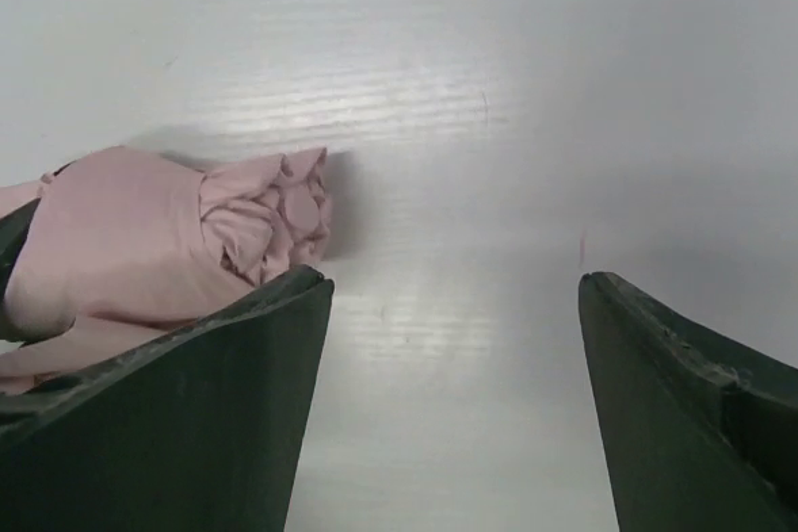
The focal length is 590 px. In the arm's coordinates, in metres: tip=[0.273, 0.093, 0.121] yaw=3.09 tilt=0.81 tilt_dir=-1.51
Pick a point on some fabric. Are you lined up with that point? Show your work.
Fabric: at (160, 237)
Where the gripper would land if lowered vertically: (485, 228)
Error right in the picture ≈ -0.106 m
Error up in the picture ≈ 0.003 m
Picture right, in the arm's axes = (cos(yaw), sin(yaw)) = (cos(3.09), sin(3.09)) = (-0.999, 0.052)
Picture up, in the arm's axes = (-sin(yaw), cos(yaw)) = (-0.052, -0.999)
Move = error right × picture right + error up × picture up = -0.106 × (-0.999, 0.052) + 0.003 × (-0.052, -0.999) = (0.106, -0.009) m
Goal = tip + move = (0.273, 0.093) + (0.106, -0.009) = (0.379, 0.084) m
Distance to move = √(0.106² + (-0.009)²) = 0.106 m
Lined up (within 0.02 m)? 0.106 ≥ 0.02, so no
